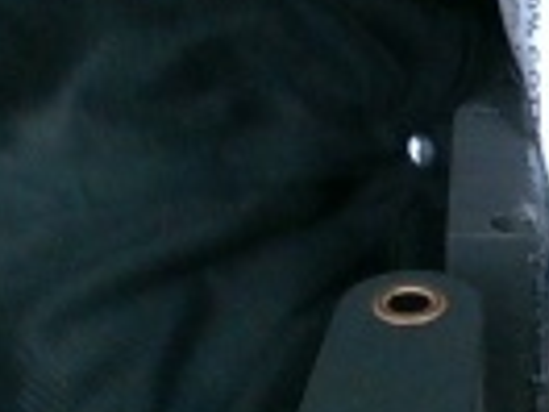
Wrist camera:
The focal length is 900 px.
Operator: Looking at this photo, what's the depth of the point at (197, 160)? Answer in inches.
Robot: roughly 8.0 inches
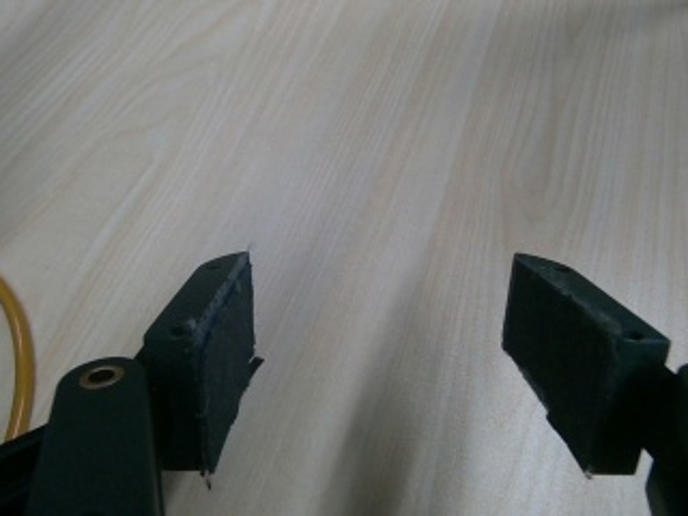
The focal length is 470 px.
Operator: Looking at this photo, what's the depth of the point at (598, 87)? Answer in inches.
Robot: roughly 8.7 inches
